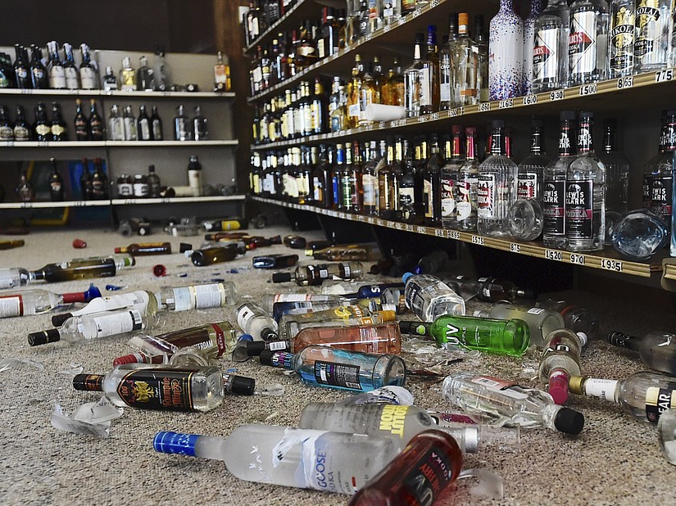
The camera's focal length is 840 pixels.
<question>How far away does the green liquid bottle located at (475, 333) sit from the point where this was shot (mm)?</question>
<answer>1693 mm from the camera.</answer>
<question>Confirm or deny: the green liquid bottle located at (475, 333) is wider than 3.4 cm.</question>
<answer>yes</answer>
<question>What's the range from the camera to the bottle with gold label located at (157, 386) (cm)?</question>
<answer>Looks like 136.0 cm.</answer>
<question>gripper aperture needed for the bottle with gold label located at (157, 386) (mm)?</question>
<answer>Roughly 72 mm.</answer>
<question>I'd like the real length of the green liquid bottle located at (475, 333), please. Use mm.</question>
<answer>I'd guess 261 mm.</answer>
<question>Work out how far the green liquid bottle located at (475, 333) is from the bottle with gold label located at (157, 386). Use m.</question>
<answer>Close to 0.641 m.</answer>
